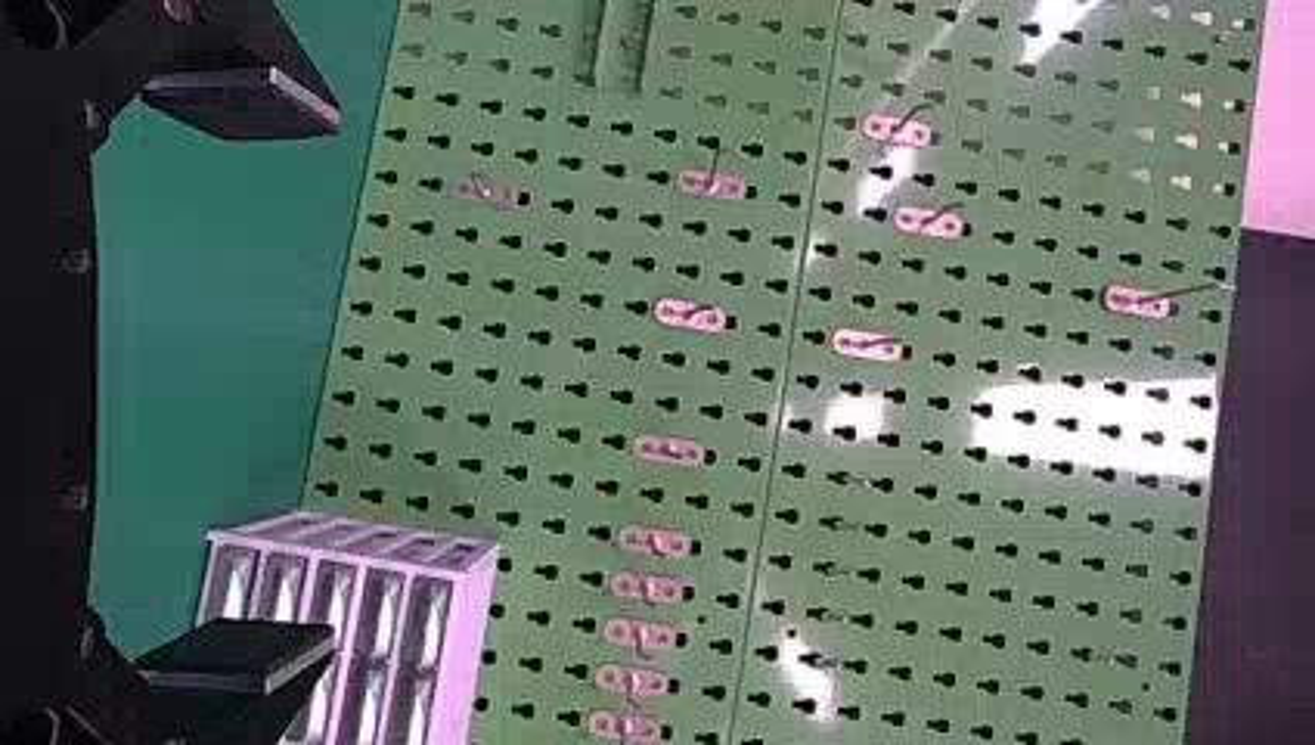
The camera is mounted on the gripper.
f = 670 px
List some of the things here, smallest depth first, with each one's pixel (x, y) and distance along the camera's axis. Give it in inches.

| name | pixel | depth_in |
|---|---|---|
| pink drawer organizer | [407, 613] | 22.3 |
| pink pegboard hook | [637, 684] | 28.3 |
| pink pegboard hook | [649, 637] | 28.4 |
| pink pegboard hook | [659, 591] | 28.5 |
| pink pegboard hook | [643, 541] | 28.7 |
| pink pegboard hook | [655, 448] | 29.0 |
| pink pegboard hook | [705, 318] | 29.2 |
| green metal pegboard | [770, 352] | 29.3 |
| pink pegboard hook | [857, 346] | 29.5 |
| pink pegboard hook | [479, 187] | 29.5 |
| pink pegboard hook | [724, 187] | 29.7 |
| pink pegboard hook | [944, 221] | 29.8 |
| pink pegboard hook | [1118, 299] | 29.8 |
| pink pegboard hook | [910, 131] | 30.1 |

